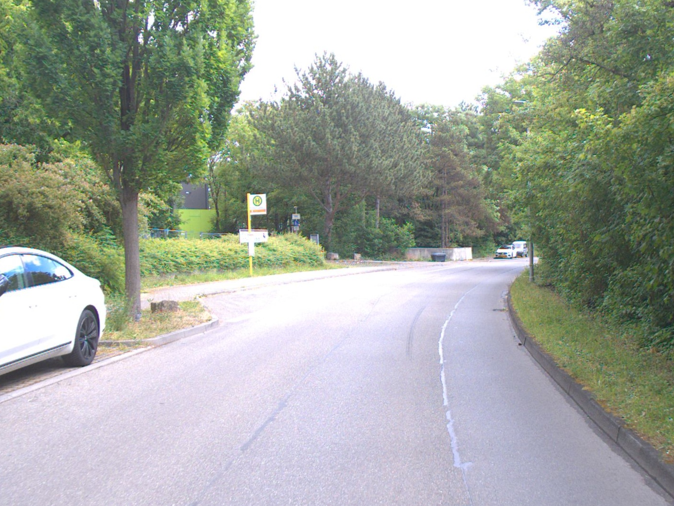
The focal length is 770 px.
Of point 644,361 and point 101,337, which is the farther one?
point 101,337

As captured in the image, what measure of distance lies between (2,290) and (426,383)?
14.9 feet

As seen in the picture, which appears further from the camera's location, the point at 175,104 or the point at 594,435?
the point at 175,104

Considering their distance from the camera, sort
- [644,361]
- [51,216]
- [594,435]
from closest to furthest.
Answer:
[594,435], [644,361], [51,216]

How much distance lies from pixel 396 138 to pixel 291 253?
68.1 ft

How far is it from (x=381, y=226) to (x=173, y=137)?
59926mm

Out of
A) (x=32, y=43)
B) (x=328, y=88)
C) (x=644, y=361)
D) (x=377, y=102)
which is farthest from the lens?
(x=377, y=102)

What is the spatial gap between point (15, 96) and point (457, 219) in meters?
50.9

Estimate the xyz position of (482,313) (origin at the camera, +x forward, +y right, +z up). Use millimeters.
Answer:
(17859, 3398, -1344)

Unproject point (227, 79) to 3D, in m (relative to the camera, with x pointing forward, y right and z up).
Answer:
(13.68, -1.91, 2.92)

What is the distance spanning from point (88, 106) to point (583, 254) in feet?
34.2

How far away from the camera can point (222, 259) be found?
3298 cm

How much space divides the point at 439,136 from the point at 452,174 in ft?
12.0

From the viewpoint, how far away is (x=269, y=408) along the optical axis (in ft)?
24.7

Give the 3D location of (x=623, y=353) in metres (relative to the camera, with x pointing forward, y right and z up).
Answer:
(8.74, 3.32, -1.11)

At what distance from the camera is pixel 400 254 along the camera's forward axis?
61385 millimetres

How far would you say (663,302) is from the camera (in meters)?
10.6

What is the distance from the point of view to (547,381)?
8942 mm

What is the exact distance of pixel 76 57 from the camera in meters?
12.3

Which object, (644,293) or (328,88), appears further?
(328,88)

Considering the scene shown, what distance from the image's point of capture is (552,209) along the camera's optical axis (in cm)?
1955

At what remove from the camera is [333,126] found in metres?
52.6

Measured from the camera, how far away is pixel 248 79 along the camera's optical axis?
577 inches
